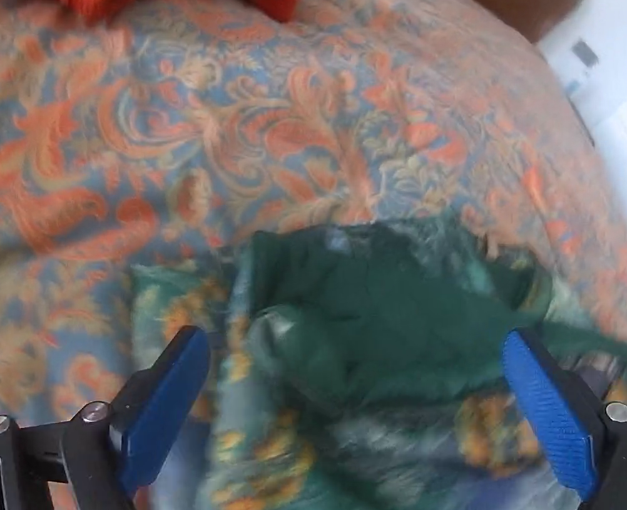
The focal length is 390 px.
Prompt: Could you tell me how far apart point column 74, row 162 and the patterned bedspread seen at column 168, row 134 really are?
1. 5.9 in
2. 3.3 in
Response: 2

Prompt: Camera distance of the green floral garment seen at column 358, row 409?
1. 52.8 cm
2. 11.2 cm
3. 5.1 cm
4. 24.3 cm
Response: 4

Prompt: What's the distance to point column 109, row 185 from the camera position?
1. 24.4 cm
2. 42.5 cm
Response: 1

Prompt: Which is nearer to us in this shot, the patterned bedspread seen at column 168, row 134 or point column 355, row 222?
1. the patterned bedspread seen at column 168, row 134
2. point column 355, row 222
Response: 1

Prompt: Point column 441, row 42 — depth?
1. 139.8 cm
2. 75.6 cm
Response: 2

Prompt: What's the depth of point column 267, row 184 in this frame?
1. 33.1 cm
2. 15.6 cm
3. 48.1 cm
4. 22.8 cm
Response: 1

